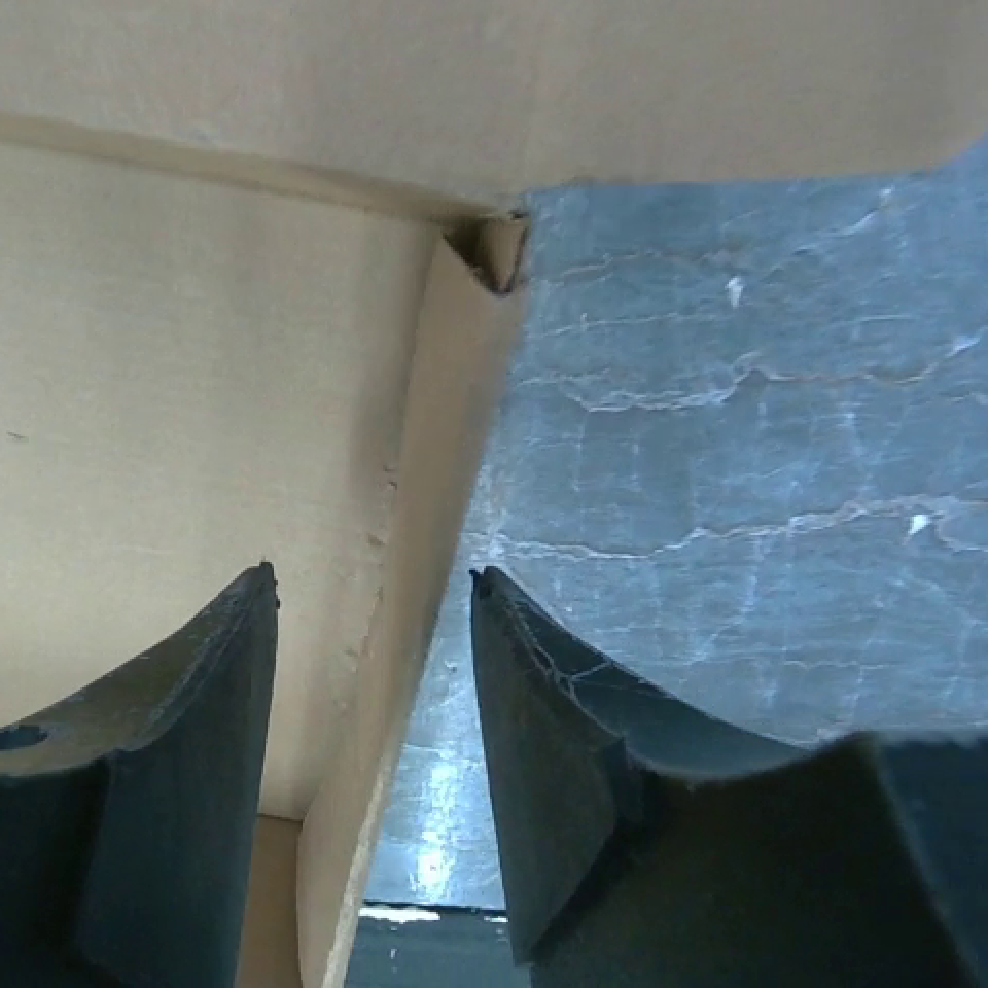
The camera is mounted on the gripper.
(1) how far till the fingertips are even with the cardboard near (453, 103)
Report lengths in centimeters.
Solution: 2.7 centimeters
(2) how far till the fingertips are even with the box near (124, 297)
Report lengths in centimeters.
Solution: 6.0 centimeters
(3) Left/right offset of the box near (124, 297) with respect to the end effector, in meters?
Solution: left by 0.053 meters
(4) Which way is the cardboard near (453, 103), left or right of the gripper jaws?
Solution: right
